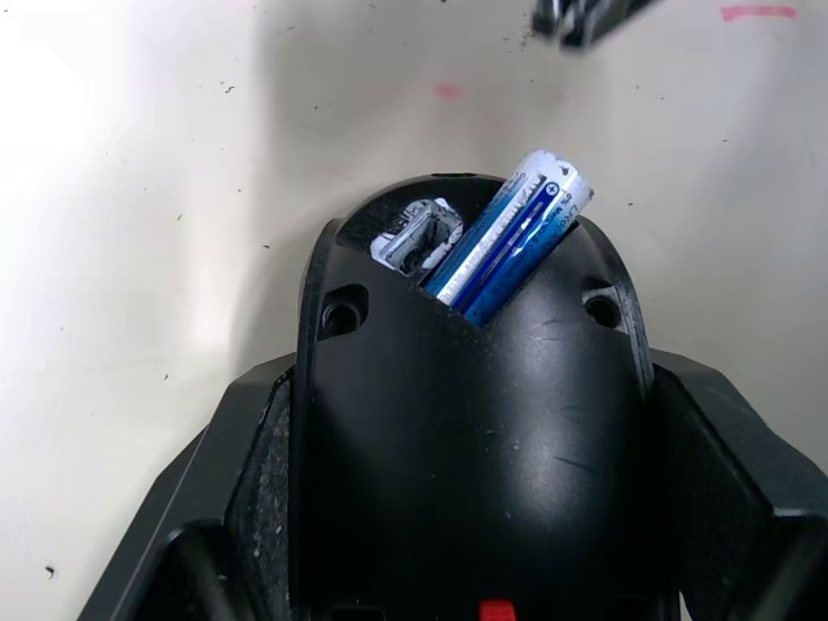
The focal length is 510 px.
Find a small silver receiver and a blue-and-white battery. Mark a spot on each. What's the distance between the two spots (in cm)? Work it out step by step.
Small silver receiver: pixel (417, 236), depth ≈ 8.6 cm
Blue-and-white battery: pixel (511, 233), depth ≈ 8.1 cm
Offset across the image ≈ 1.5 cm
Depth offset = 8.6 − 8.1 = 0.5 cm
Straight-line distance = √(offset across the image² + depth offset²) = √(1.5² + 0.5²) = 1.6 cm
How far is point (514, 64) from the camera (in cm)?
13.2
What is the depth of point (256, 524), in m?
0.061
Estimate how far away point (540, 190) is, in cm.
8.2
